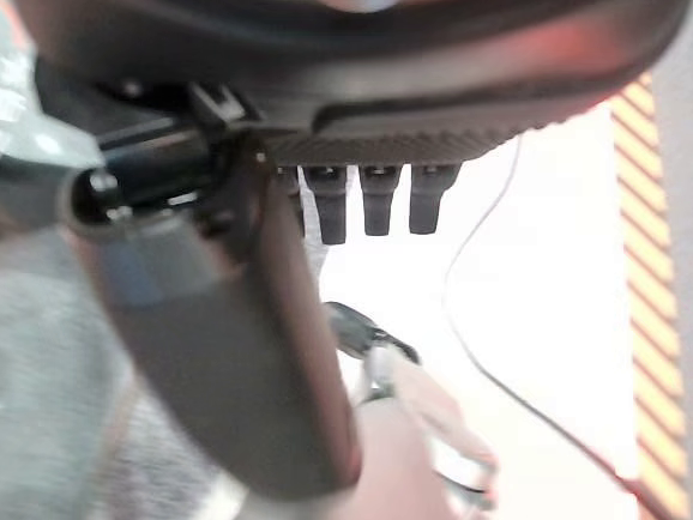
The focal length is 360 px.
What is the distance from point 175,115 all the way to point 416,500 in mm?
180

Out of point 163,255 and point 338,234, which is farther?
point 338,234

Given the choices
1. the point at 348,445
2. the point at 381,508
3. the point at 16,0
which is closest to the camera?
the point at 16,0

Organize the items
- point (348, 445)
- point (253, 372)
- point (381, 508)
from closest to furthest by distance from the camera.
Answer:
point (253, 372), point (348, 445), point (381, 508)

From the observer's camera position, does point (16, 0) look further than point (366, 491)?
No

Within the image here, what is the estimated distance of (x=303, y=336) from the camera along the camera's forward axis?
7.1 cm

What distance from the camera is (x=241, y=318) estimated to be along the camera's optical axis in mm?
60

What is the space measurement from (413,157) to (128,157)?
0.165 ft

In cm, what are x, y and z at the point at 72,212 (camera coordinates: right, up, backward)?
(-4.0, 0.7, -5.2)

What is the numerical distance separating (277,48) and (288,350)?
4.9 centimetres

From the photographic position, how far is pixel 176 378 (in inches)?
2.50

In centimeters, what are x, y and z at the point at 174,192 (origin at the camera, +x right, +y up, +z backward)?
(-2.7, 1.1, -5.6)

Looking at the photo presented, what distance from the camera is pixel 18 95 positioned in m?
0.210

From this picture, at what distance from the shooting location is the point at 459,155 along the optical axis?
7.3 centimetres

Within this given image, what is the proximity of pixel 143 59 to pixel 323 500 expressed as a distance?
0.131m

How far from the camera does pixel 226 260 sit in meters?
0.055

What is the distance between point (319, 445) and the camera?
87 millimetres

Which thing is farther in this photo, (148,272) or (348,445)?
(348,445)

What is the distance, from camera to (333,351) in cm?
8.5

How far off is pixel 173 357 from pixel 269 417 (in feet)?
0.084

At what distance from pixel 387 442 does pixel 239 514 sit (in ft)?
0.292

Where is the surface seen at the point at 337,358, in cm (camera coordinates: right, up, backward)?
(-0.2, -2.4, -8.8)

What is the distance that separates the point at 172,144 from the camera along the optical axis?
5.2 centimetres
